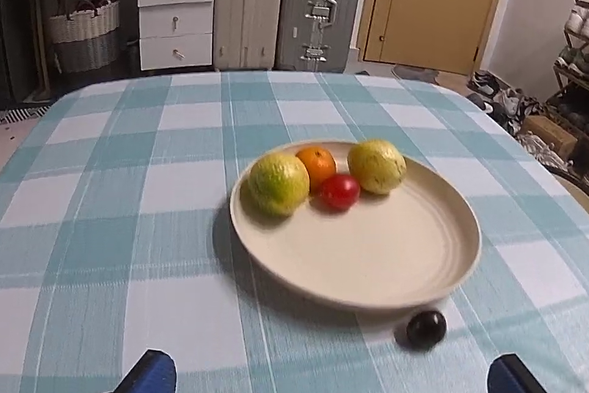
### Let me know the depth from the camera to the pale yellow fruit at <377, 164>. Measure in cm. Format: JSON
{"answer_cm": 30.4}

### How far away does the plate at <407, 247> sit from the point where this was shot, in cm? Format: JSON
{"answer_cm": 29.2}

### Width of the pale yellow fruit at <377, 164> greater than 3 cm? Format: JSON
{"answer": true}

